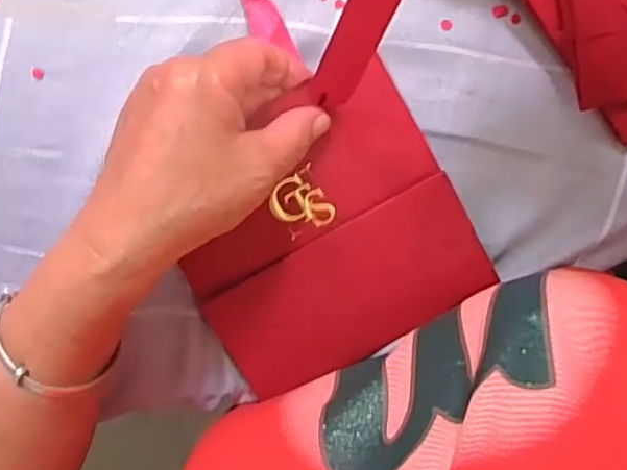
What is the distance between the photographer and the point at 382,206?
12.41 inches

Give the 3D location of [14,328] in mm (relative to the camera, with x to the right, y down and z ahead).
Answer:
(-128, 40, 262)

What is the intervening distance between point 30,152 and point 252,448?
0.612 ft

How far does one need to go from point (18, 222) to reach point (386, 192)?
0.191m

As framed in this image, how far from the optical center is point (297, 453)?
281 mm

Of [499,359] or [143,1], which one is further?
[143,1]

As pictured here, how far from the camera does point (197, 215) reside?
249 mm

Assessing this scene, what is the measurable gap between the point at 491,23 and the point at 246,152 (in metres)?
0.159

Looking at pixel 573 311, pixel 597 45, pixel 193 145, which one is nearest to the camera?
pixel 193 145

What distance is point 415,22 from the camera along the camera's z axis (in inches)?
12.90

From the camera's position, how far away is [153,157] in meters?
0.246

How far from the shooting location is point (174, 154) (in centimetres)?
24.6

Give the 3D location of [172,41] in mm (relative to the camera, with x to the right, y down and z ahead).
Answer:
(-72, -100, 319)

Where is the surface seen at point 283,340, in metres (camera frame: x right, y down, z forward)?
(-0.016, 0.054, 0.327)

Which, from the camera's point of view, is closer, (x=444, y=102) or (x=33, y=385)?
(x=33, y=385)

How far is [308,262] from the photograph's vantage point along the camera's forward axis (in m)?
0.319

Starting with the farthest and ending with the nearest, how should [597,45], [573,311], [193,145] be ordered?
[597,45]
[573,311]
[193,145]

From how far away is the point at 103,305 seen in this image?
251 mm

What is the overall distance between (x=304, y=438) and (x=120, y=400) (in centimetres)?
10.4

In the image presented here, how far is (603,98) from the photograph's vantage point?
12.66 inches

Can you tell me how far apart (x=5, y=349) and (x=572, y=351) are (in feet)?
0.769

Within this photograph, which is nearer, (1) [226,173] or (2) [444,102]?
(1) [226,173]

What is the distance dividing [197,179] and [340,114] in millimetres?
90
